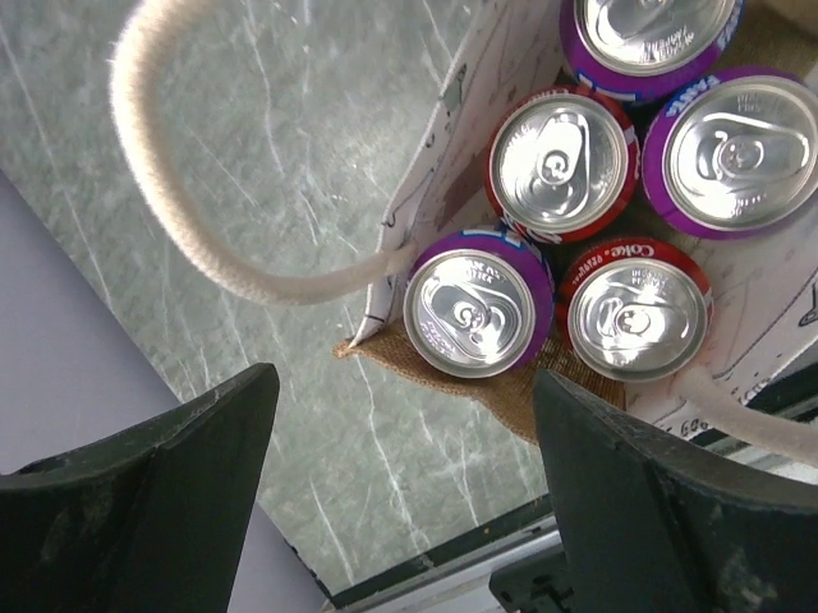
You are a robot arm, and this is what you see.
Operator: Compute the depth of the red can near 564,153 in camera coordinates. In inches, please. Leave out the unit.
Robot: 7.8
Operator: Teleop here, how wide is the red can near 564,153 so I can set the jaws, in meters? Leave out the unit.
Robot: 0.061
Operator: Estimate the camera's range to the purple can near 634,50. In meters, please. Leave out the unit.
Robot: 0.182
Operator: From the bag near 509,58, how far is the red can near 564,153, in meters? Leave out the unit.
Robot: 0.048
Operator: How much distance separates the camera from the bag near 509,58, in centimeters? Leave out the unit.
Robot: 20.7
